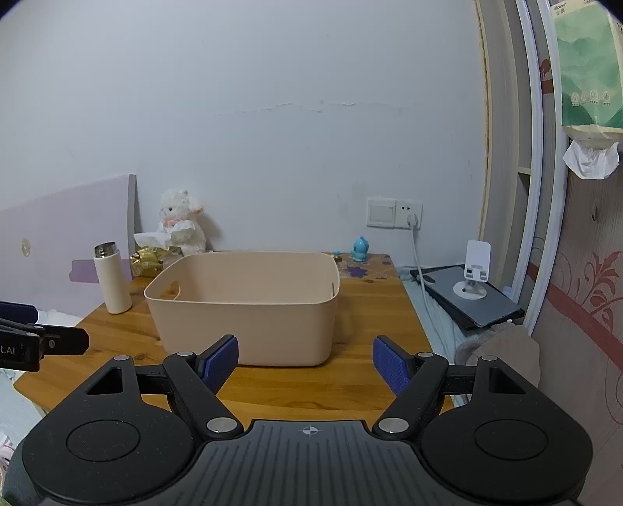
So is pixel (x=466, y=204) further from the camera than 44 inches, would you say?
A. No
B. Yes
A
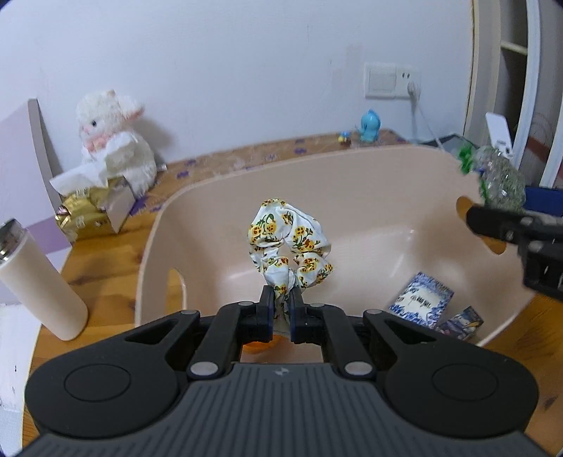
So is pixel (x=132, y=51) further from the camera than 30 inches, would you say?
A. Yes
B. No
B
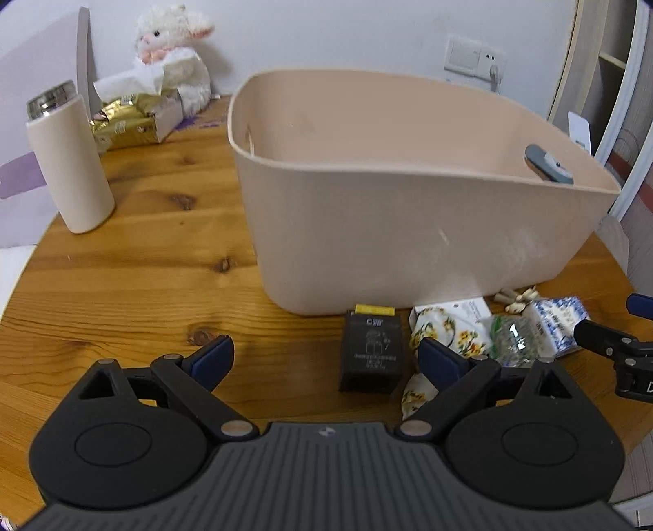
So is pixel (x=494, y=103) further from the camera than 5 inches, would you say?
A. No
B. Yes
B
